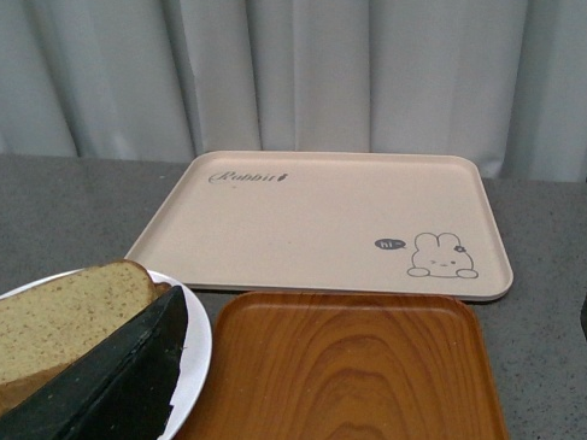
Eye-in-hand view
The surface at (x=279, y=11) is 20.4 cm above the work surface.
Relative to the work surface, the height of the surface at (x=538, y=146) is 4.0 cm.
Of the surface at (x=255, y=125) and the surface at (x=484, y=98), the surface at (x=484, y=98) is higher.
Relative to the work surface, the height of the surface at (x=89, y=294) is 6.9 cm.
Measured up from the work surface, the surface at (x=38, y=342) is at 6.8 cm.
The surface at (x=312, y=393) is 0.0 cm above the work surface.
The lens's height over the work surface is 31.6 cm.
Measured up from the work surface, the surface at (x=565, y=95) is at 11.3 cm.
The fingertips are 24.4 cm off the work surface.
